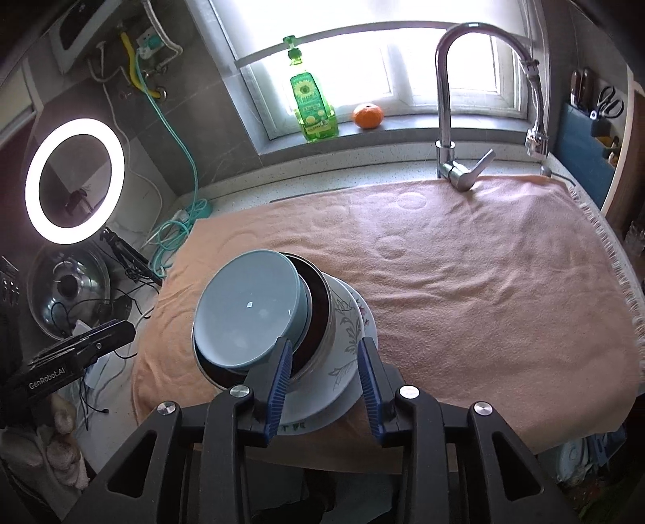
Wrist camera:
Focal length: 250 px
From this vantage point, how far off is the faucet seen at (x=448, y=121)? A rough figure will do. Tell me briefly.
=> 33 cm or so.
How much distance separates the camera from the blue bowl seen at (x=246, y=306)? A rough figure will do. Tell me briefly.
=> Depth: 21 cm.
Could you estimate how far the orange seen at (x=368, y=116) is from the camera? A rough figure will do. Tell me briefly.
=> 49 cm.
